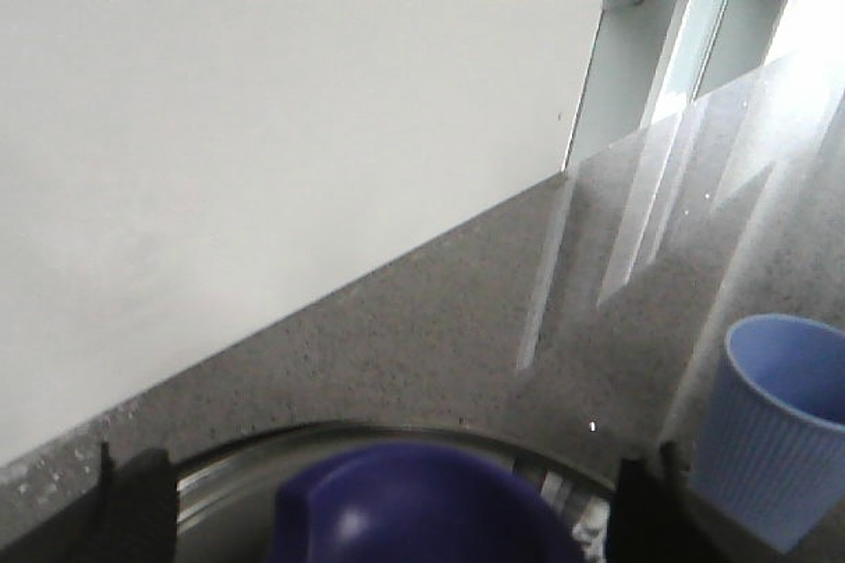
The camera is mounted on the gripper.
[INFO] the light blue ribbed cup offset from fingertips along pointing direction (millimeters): 160
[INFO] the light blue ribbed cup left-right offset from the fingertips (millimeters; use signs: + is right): +164
